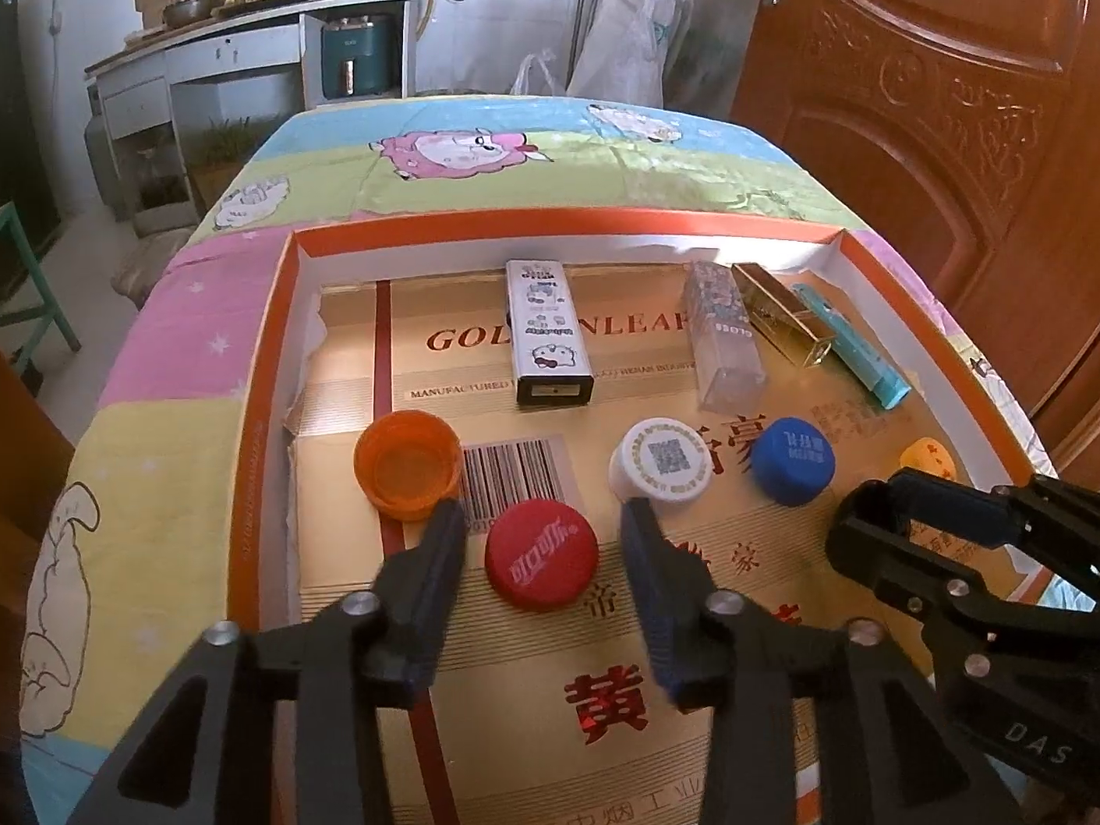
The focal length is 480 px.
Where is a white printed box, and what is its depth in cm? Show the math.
Pixel: (546, 342)
Edges: (511, 336), (581, 330)
Span in pixels = sqrt((581 - 511)^2 + (336 - 330)^2) = 70 px
Real span ≈ 2.5 cm
Distance = focal length * real span / span in pixels = 480 * 2.5 / 70 = 17.1 cm
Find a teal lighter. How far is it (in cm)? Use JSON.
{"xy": [851, 352], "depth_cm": 19.2}
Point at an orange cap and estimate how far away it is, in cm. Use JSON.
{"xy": [406, 475], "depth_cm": 12.8}
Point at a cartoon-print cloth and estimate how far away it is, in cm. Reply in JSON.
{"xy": [474, 154], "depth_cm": 31.5}
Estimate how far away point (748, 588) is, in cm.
12.5
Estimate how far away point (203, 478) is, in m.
0.128
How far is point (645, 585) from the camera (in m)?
0.091
